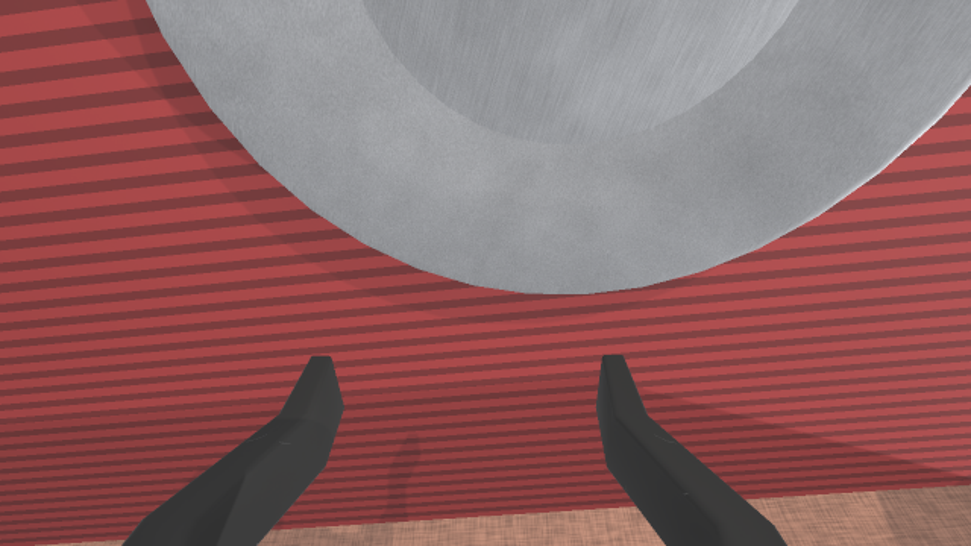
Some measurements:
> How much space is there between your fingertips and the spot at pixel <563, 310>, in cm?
12.7 cm in a straight line.
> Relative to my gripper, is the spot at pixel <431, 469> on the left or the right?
For the spot at pixel <431, 469>, it's left.
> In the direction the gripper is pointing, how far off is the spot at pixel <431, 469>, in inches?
Around 4.2 in forward.
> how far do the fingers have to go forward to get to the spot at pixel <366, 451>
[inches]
About 4.1 in, forward only.
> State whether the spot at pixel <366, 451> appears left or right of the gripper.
Left, that's it.
